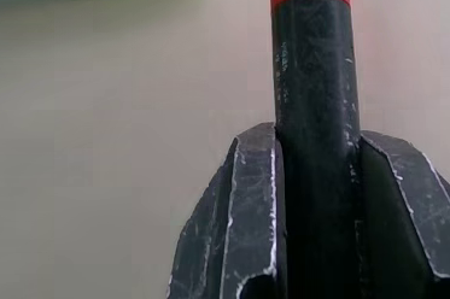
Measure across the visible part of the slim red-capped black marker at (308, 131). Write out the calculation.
True size ≈ 1.5 cm
Opposite edges: (278, 133), (358, 128)
Size in pixels = √((358 - 278)² + (133 - 128)²) = 80 px
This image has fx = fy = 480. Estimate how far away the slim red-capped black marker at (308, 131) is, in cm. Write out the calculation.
Depth = focal length · true size / size in pixels = 480 · 1.5 / 80 = 9.0 cm
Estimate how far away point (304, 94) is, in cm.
9.0
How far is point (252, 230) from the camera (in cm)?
6.2
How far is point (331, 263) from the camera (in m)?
0.075
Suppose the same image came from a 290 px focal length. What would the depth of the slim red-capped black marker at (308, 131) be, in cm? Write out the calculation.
Depth = focal length · true size / size in pixels = 290 · 1.5 / 80 = 5.4 cm
